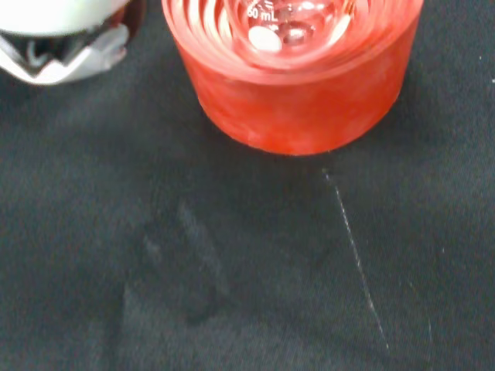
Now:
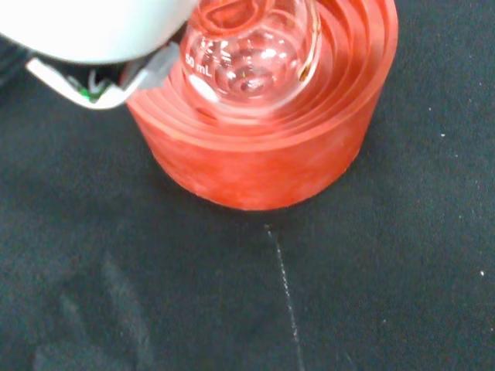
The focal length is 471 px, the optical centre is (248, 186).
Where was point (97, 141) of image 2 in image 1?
[156, 106]
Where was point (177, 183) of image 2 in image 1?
[230, 137]
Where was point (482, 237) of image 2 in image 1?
out of view
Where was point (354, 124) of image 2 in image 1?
[395, 58]
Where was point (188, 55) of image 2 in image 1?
[238, 11]
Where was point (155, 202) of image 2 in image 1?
[211, 155]
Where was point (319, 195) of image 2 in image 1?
[363, 140]
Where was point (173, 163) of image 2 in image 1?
[228, 112]
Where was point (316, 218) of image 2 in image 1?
[362, 160]
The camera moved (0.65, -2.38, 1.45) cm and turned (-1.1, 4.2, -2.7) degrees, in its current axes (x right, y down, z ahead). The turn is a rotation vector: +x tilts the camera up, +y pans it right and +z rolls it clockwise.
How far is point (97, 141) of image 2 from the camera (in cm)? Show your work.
Same point in image 1: (156, 106)
Lens distortion: small
With the camera's turn undone = (156, 106) rotated by (1.1, -4.2, 2.7) degrees = (123, 90)
Shift in y = 90 - 141 = -51 px
Pixels from centre = 90 - 186 = -96 px
Depth = (focal length × move down - pixels from centre × move ahead) / shift = (471 × (-2.38) - (-96) × 1.45) / (-51) = (-1120.98 - (-139.2)) / (-51) = -981.78 / (-51) = 19.3 cm
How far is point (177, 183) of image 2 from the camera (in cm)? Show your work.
Same point in image 1: (230, 137)
Lens distortion: small
With the camera's turn undone = (230, 137) rotated by (1.1, -4.2, 2.7) degrees = (198, 126)
Shift in y = 126 - 183 = -57 px
Pixels from centre = 126 - 186 = -60 px
Depth = (focal length × move down - pixels from centre × move ahead) / shift = (471 × (-2.38) - (-60) × 1.45) / (-57) = (-1120.98 - (-87)) / (-57) = -1033.98 / (-57) = 18.1 cm
